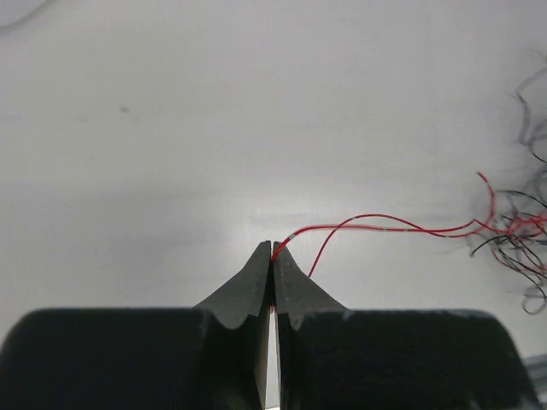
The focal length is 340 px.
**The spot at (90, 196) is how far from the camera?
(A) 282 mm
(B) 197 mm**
(A)

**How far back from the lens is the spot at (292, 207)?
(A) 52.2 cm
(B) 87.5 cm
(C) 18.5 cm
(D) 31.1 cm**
(D)

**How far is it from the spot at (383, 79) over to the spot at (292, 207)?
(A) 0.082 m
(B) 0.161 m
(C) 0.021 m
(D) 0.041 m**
(B)

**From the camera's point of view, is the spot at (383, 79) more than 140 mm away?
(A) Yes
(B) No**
(A)

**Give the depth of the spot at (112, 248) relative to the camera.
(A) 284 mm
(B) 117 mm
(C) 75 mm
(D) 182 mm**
(A)

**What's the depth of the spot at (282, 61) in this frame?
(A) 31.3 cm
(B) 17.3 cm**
(A)

